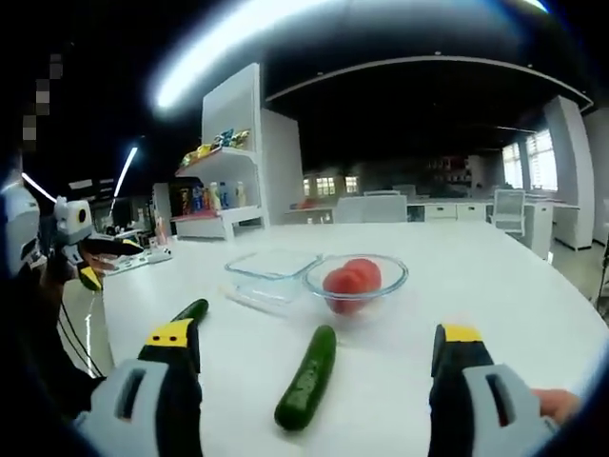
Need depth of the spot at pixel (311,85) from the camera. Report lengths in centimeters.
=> ~282.1 centimeters
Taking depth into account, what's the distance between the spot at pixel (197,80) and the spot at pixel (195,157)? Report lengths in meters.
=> ~2.123 meters
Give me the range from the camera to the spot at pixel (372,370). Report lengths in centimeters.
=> ~17.3 centimeters
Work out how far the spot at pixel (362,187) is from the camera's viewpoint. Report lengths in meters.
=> ~3.931 meters
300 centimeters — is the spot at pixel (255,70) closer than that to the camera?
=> yes
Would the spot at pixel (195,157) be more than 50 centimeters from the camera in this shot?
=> yes
